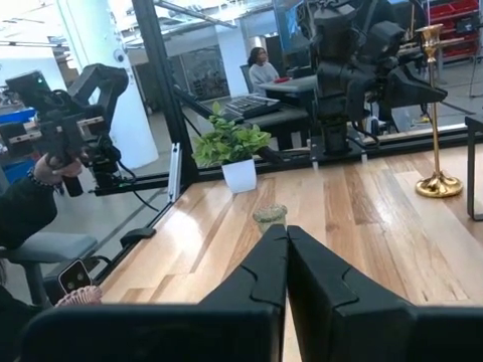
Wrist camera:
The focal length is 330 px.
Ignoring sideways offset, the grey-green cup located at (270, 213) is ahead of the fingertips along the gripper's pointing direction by 227 mm.
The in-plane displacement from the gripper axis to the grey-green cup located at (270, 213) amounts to 5 mm to the right and 101 mm down.
